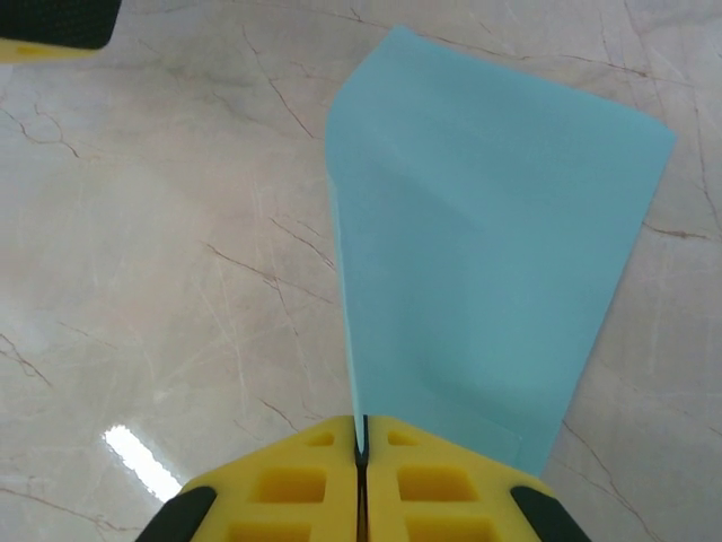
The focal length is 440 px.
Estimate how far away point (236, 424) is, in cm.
12.2
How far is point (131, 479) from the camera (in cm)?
12.2
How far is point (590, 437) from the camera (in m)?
0.108
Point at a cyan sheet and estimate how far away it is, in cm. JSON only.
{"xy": [492, 186], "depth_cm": 13.2}
